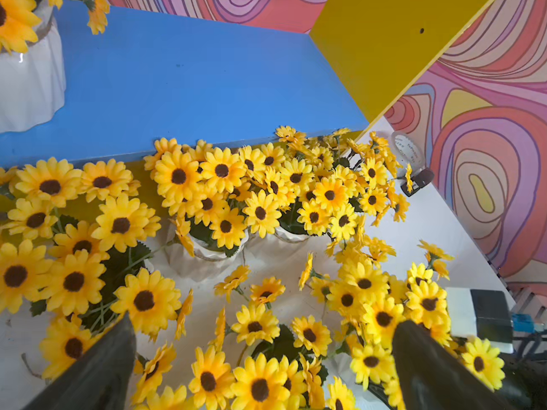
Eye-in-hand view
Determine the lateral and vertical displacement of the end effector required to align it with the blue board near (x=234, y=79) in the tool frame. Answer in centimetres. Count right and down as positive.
(-3.6, -2.8)

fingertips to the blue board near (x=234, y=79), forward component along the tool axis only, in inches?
12.0

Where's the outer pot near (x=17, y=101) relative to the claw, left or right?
left

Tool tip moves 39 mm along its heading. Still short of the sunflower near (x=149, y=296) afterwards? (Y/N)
Y

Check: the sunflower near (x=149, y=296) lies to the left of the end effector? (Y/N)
Y

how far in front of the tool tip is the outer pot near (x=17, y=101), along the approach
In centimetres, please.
13.5

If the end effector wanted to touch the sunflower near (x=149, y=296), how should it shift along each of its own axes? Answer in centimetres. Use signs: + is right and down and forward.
(-7.6, 6.6, 7.3)

